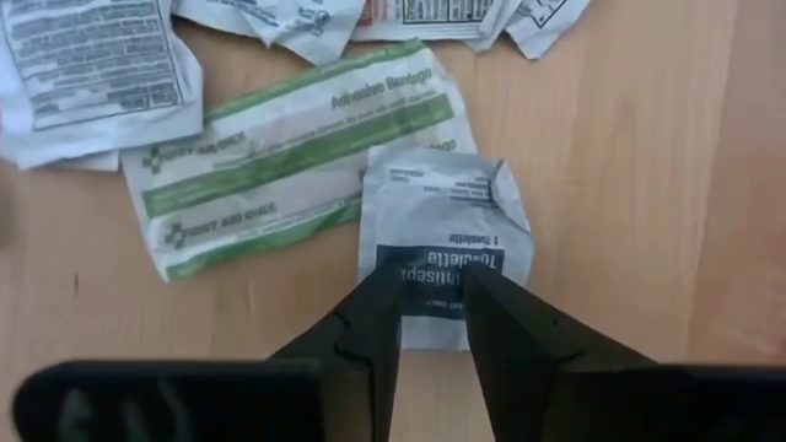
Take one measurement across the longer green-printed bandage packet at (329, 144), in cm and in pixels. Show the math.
Physical span ≈ 8.7 cm
Edge pixels: (139, 222), (460, 92)
Span in pixels = √((460 - 139)² + (222 - 92)²) = 346 px
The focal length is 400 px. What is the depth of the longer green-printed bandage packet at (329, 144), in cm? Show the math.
Depth = focal length × physical span / span in pixels = 400 × 8.7 / 346 = 10.1 cm
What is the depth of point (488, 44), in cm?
10.9
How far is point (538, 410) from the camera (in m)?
0.07
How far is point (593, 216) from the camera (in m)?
0.12
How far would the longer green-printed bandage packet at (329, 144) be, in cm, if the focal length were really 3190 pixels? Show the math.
Depth = focal length × physical span / span in pixels = 3190 × 8.7 / 346 = 80.2 cm
